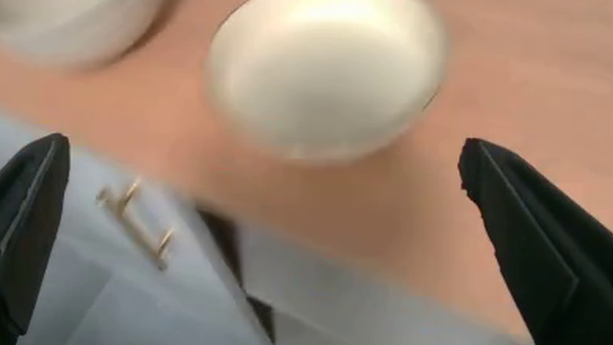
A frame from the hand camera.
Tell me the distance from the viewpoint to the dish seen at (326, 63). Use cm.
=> 32.9 cm
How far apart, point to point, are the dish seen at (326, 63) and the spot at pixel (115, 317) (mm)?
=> 923 mm
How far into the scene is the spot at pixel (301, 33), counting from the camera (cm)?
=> 34.1 cm
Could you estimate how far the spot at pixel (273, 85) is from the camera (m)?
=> 0.320 m
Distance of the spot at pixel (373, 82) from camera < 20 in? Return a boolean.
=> true
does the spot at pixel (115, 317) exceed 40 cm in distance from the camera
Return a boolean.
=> true
